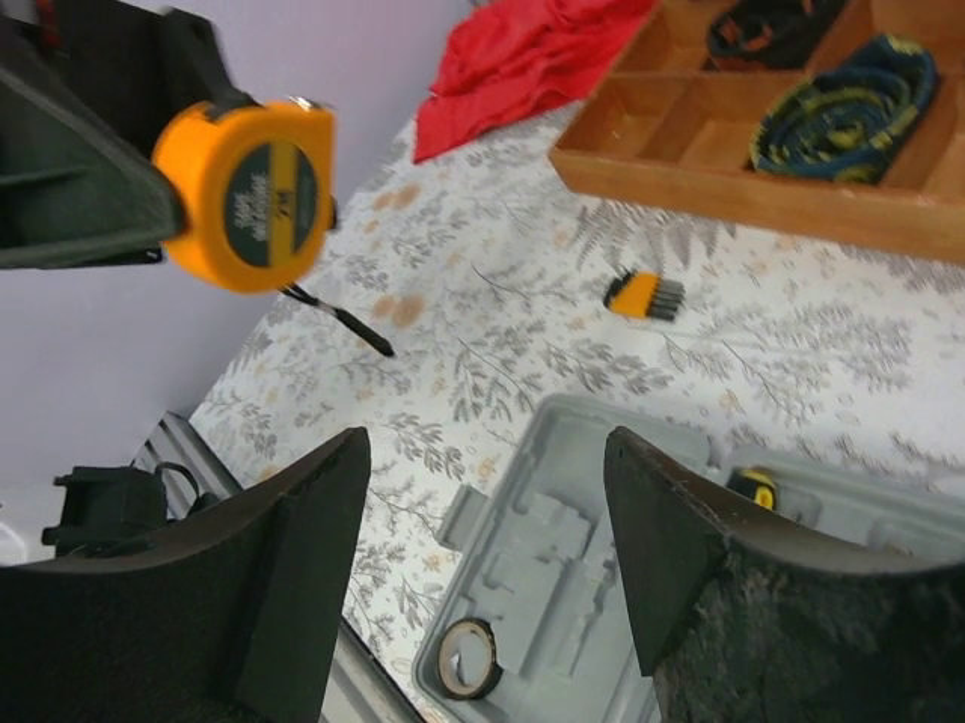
Suppose someone nudged the tape measure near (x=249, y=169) closer to the gripper. In the camera's view, would it shift right or left?

right

Does dragging the tape measure leftward take it away from the middle of the image?

yes

